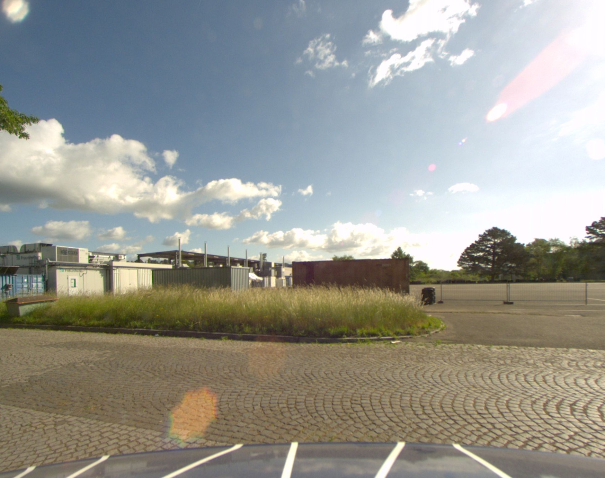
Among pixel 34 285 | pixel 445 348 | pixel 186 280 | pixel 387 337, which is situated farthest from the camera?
pixel 34 285

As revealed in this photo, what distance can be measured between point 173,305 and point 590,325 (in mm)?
15090

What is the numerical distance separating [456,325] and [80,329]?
45.9 ft

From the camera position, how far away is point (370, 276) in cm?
1593

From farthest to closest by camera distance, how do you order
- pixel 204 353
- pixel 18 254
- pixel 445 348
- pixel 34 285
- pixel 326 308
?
pixel 18 254, pixel 34 285, pixel 326 308, pixel 445 348, pixel 204 353

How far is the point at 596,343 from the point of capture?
7900 mm

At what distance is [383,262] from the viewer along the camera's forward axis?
15813 millimetres

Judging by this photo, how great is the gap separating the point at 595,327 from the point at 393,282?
7404 mm

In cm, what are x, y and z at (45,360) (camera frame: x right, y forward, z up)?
(-587, 672, -275)

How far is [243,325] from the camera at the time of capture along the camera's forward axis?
9928 mm

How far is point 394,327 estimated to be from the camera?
30.4 feet

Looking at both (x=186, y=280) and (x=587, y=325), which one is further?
(x=186, y=280)

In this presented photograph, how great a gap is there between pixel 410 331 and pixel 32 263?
3939 cm

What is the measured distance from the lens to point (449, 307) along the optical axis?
17240 millimetres

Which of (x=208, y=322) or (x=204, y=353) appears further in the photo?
(x=208, y=322)

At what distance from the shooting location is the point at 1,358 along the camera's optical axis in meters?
6.93

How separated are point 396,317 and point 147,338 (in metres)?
8.27

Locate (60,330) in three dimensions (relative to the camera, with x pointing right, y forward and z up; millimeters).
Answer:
(-9323, 11476, -3518)

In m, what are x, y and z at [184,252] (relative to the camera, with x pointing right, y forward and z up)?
(-21.32, 56.29, -2.60)

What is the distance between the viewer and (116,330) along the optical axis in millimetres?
10877

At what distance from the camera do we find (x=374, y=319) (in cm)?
946

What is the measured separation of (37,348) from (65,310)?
5882 mm

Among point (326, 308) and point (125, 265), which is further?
point (125, 265)
